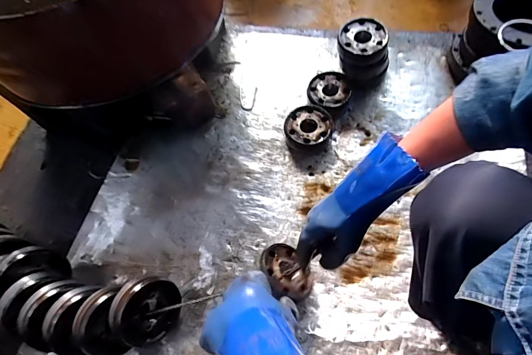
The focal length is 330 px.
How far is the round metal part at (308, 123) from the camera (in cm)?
83.2
